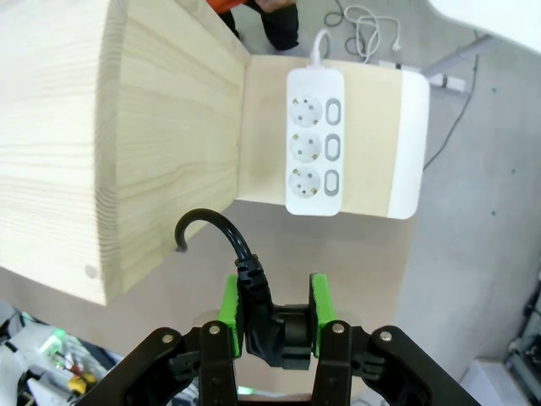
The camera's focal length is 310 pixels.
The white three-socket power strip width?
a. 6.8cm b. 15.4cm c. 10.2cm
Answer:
a
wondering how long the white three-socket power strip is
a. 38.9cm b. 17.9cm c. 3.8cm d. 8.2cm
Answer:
b
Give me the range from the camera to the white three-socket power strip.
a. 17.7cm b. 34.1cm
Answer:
b
